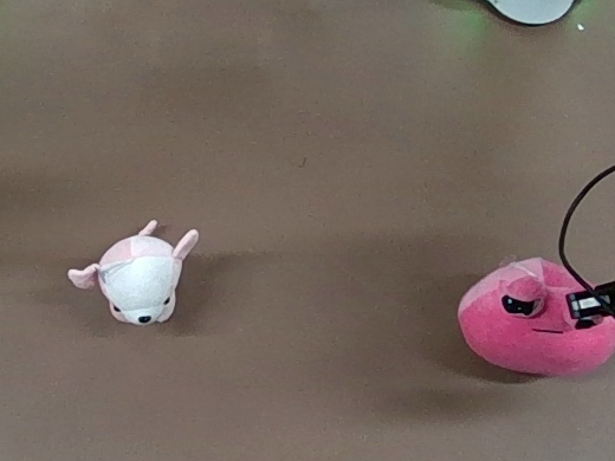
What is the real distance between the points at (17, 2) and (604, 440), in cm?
111.9
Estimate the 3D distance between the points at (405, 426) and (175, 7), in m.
0.757
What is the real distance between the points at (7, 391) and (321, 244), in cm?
49.4
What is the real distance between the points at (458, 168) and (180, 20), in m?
0.507
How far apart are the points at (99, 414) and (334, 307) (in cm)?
36.1
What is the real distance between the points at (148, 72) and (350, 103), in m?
0.327
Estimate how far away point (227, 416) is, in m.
1.061
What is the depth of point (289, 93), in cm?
123.4
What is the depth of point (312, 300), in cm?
111.7
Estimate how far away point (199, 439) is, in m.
1.053
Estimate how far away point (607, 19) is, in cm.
127.6
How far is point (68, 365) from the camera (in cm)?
109.0
